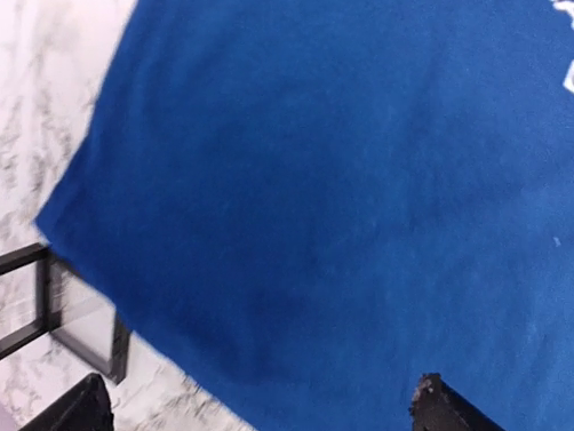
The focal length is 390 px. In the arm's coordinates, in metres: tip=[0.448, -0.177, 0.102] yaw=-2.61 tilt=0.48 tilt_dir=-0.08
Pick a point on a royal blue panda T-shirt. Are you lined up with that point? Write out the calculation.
Royal blue panda T-shirt: pixel (345, 182)
Going straight down, the gripper lands at: (327, 298)
Offset right in the image ~ 0.005 m
Offset up in the image ~ 0.049 m
Image right, in the arm's axes = (cos(yaw), sin(yaw)) = (cos(-2.61), sin(-2.61)) = (-0.862, -0.507)
Image up, in the arm's axes = (-sin(yaw), cos(yaw)) = (0.507, -0.862)
Move = offset right * image right + offset up * image up = 0.005 * (-0.862, -0.507) + 0.049 * (0.507, -0.862) = (0.021, -0.045) m
Goal = tip + move = (0.448, -0.177) + (0.021, -0.045) = (0.469, -0.222) m
Distance to move = sqrt(0.021**2 + (-0.045)**2) = 0.050 m
Lined up (within 0.02 m)? 0.050 >= 0.02, so no
